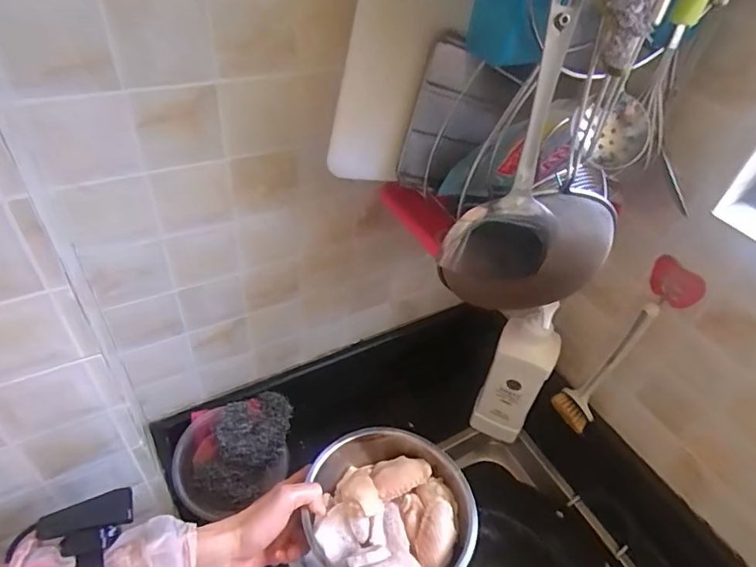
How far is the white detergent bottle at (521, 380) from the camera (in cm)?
72.9
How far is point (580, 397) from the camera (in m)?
0.64
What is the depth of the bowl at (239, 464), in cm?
63.4
